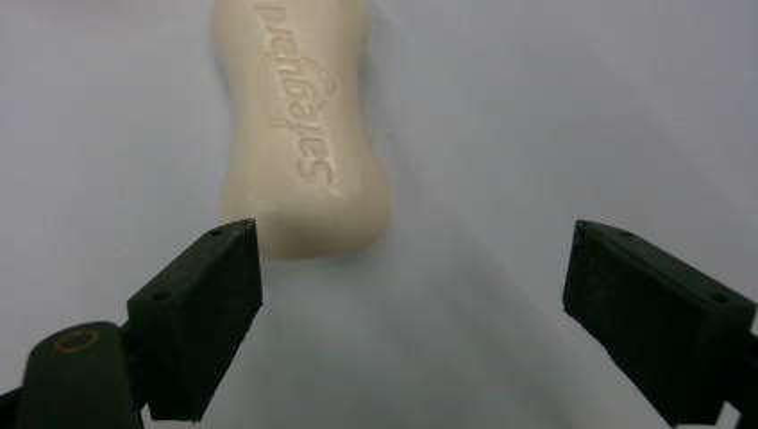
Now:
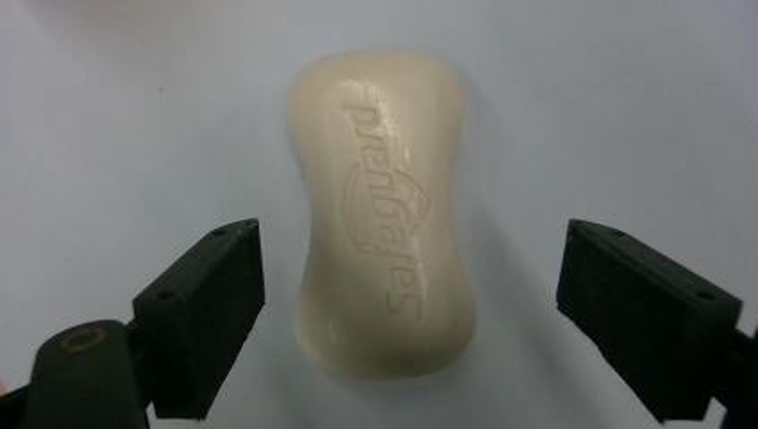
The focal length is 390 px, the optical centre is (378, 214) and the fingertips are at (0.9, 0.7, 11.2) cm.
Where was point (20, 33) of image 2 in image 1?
out of view
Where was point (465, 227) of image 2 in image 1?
[382, 138]
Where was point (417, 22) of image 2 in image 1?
out of view
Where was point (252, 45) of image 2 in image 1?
out of view
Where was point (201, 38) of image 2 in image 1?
out of view
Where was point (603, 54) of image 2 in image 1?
out of view
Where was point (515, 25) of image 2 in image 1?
out of view
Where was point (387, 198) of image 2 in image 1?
[296, 80]
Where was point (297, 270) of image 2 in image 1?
[221, 162]
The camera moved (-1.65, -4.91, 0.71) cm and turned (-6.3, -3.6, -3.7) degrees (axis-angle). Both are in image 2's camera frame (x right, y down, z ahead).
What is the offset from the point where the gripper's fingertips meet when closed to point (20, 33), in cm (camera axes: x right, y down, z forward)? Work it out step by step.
Same point in image 1: out of view, so can't triangulate
Depth by eye ≈ 13.2 cm
Right of the camera = (x − centre x) × depth / focal length = (20 − 378) × 13.2 / 390 = -12.1 cm
Down from the camera = (y − centre y) × depth / focal length = (33 − 214) × 13.2 / 390 = -6.1 cm
From the fingertips = (right, down, depth) − fingertips = (-12.1, -6.1, 13.2) − (0.9, 0.7, 11.2) = (-13.0, -6.8, 2.0) cm
Would closing now pinch that exact spot? no
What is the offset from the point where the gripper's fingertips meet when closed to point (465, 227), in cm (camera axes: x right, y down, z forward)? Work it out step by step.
Same point in image 1: (382, 138)
Lens distortion: small
Without the rotation = (382, 138) rotated by (6.3, 3.6, 3.7) degrees = (413, 93)
Shift in y = 93 − 227 = -134 px
Pixels from centre = 93 − 214 = -121 px
Depth = (focal length × move down − pixels from centre × move ahead) / shift = (390 × (-4.91) − (-121) × 0.71) / (-134) = (-1914.9 − (-85.91)) / (-134) = -1828.99 / (-134) = 13.6 cm
Right of the camera = (x − centre x) × depth / focal length = (465 − 378) × 13.6 / 390 = 3.0 cm
Down from the camera = (y − centre y) × depth / focal length = (227 − 214) × 13.6 / 390 = 0.5 cm
From the fingertips = (right, down, depth) − fingertips = (3.0, 0.5, 13.6) − (0.9, 0.7, 11.2) = (2.1, -0.2, 2.4) cm
Would closing now pinch that exact spot? no
